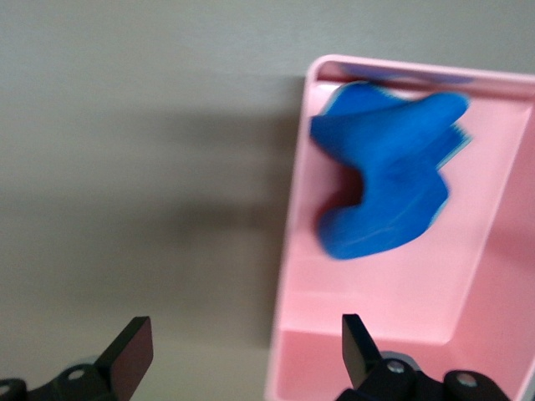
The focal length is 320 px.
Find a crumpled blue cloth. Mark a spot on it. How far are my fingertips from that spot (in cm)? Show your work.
Where the fingertips would meet: at (248, 319), depth ≈ 16.4 cm
Crumpled blue cloth: at (384, 185), depth ≈ 28.2 cm
Ahead = object depth − fingertip depth = 28.2 − 16.4 = 11.8 cm
Right of the fingertips ≈ 11.2 cm
Down from the fingertips ≈ -7.4 cm
Total distance = √(ahead² + right² + down²) = √(11.8² + 11.2² + (-7.4)²) = 17.9 cm
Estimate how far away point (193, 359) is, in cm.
43.2
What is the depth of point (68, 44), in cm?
31.1
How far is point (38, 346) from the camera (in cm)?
43.1
